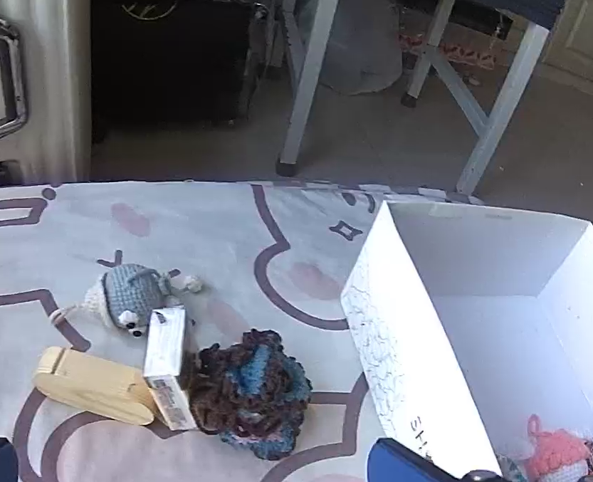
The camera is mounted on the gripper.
Depth-wise, which is further back, the white box seen at (408, 370) or the small white carton seen at (169, 370)?

the white box

Which sits closer to the camera, the grey crochet mouse seen at (130, 292) or the wooden block seen at (95, 384), in this frame?

the wooden block

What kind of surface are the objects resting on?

A light, patterned cloth

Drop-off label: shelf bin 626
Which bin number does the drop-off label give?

Bin 626

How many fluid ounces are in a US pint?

There are 16 US fluid ounces in a US pint.

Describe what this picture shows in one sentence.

A few crocheted items, a wooden piece and a small white box sit on a patterned cloth beside a larger open white box.

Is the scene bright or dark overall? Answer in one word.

Bright

